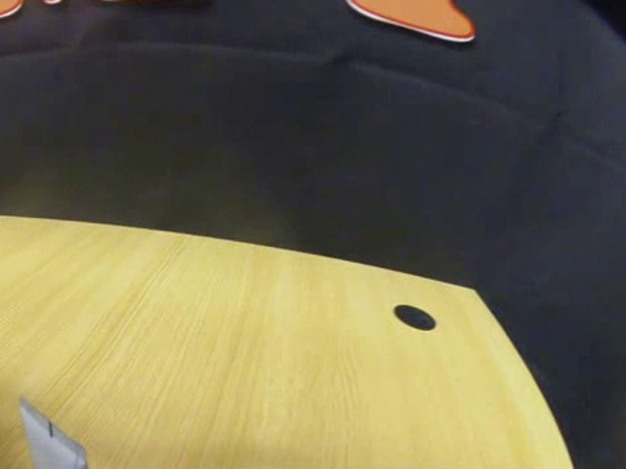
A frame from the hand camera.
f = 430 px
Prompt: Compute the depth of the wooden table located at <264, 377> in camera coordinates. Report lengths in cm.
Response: 33.6 cm.

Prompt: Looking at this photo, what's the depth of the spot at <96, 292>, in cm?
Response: 40.6 cm.

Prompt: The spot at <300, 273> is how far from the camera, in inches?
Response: 21.4 in.

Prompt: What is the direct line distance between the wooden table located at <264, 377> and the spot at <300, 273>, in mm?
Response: 223 mm.

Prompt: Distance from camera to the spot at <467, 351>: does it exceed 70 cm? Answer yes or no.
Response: No.

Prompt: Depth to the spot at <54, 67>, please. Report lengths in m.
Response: 0.466 m.

